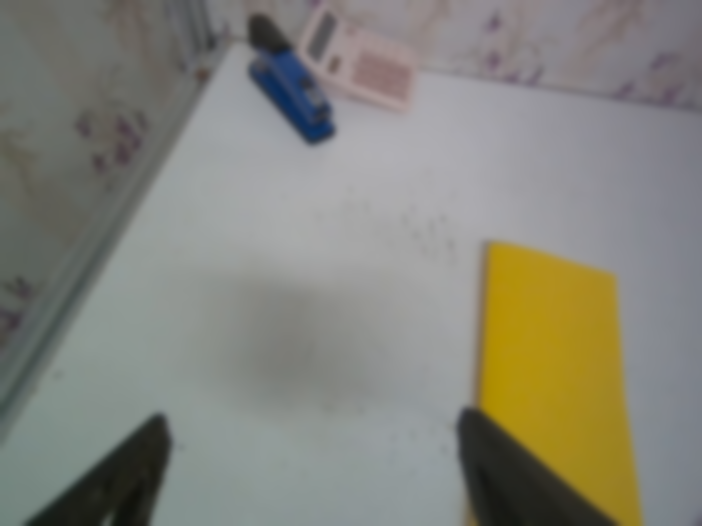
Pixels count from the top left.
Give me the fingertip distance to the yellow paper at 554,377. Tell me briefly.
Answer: The gap is 21.8 cm.
